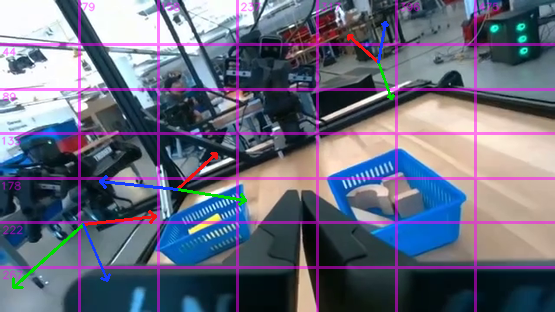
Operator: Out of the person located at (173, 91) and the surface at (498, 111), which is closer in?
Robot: The surface at (498, 111) is the nearer one.
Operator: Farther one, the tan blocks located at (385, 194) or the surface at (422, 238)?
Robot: That would be the tan blocks located at (385, 194).
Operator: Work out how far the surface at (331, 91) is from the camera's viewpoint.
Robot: 265.4 centimetres, roughly.
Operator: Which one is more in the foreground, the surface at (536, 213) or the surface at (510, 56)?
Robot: The surface at (536, 213), by the look of it.
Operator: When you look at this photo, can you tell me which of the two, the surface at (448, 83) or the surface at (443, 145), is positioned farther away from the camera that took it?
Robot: Looks like the surface at (448, 83).
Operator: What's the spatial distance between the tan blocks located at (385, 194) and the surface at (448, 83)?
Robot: About 44.6 centimetres, straight-line.
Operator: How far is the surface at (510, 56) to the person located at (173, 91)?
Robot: roughly 374.8 centimetres
